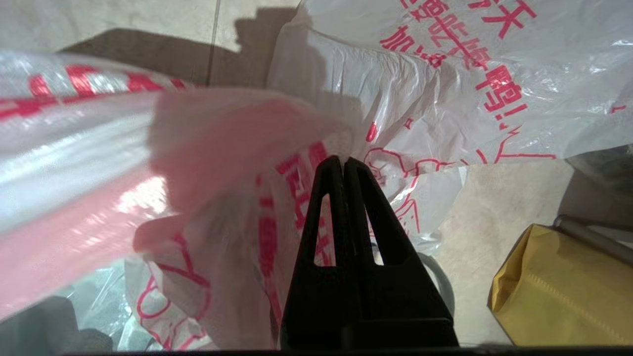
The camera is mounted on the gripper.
Q: depth from camera for the surface at (462, 45)
A: Approximately 185 millimeters
Q: From the camera, how far is the surface at (42, 25)?
A: Approximately 318 millimeters
Q: What's the camera depth reading for the surface at (508, 128)?
A: Approximately 197 millimeters
Q: I want to know how far the surface at (520, 84) is from the camera.
A: Approximately 172 millimeters
